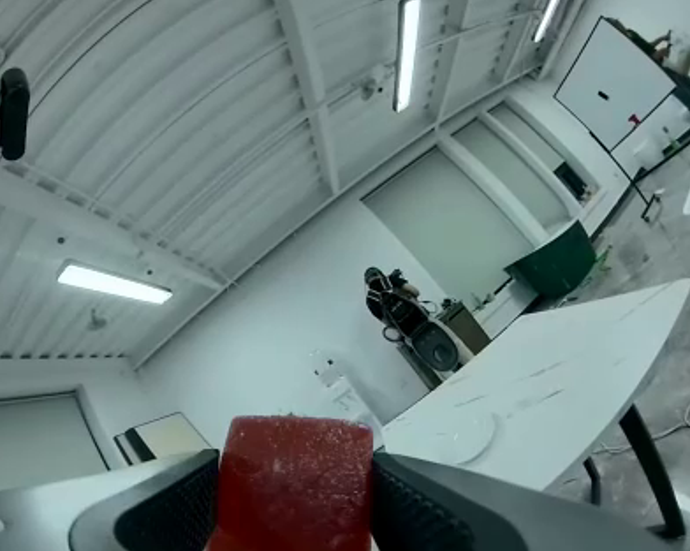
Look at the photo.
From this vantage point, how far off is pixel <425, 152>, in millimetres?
4014
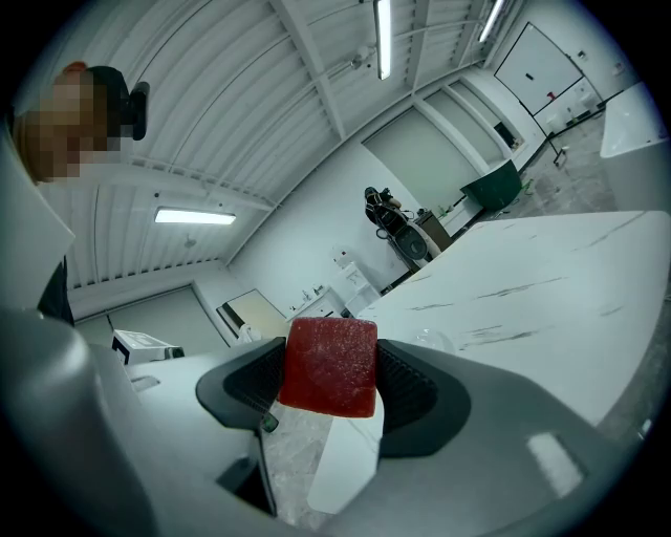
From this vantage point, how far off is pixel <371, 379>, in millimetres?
85
